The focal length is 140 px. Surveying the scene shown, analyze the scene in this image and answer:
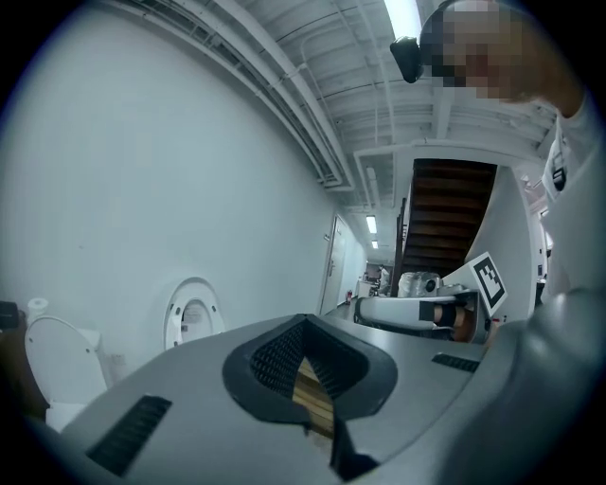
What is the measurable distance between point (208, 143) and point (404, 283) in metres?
2.793

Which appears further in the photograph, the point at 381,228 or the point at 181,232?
the point at 381,228

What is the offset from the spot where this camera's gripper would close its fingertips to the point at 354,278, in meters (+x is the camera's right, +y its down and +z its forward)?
(1.780, 1.114, 4.562)

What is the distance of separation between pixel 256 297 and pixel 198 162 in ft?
3.912

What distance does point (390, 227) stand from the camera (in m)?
3.592

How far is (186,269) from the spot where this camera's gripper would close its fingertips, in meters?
0.982

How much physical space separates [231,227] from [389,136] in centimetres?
203.4

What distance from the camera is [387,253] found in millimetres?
4566

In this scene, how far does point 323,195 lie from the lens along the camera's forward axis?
228.5cm

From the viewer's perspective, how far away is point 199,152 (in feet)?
2.399

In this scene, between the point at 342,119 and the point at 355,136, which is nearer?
the point at 342,119

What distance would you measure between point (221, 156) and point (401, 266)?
3.365 m

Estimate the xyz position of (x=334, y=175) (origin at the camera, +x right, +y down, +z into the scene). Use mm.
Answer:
(463, -986, 1912)

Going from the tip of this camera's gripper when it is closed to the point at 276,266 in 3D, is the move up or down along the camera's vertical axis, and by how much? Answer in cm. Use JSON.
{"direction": "down", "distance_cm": 18.6}

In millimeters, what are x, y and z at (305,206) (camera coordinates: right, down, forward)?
(38, -494, 1859)

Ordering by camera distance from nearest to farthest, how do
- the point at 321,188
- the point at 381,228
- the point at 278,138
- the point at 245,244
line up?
the point at 245,244 < the point at 278,138 < the point at 321,188 < the point at 381,228

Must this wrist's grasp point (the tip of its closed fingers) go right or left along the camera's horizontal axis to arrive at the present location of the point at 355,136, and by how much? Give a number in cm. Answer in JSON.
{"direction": "right", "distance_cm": 66.9}

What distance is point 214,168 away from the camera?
0.843 metres

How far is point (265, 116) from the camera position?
1130 mm

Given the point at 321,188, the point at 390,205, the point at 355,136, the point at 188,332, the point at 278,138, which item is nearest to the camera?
the point at 188,332

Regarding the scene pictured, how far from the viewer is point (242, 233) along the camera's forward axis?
111.1cm

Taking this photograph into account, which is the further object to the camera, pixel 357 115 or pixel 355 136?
pixel 355 136

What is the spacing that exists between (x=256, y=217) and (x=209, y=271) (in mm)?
585

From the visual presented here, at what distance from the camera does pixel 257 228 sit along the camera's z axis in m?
1.227

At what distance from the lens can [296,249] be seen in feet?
5.805

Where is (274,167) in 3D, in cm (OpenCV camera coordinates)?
(-28.7, -78.0, 132.9)

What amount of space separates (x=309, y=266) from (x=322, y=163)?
59.58 inches
